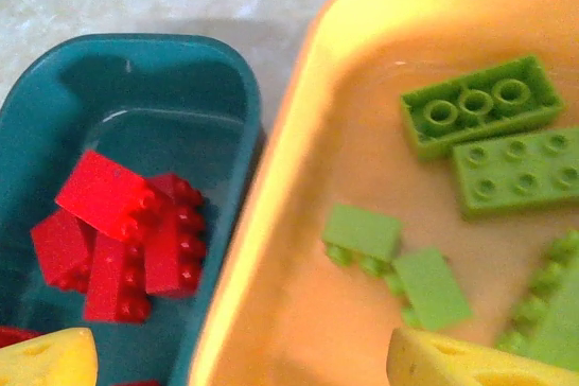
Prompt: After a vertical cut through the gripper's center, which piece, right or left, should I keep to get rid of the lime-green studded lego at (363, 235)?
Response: left

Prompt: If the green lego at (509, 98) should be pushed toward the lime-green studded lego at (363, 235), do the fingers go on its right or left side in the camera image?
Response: right

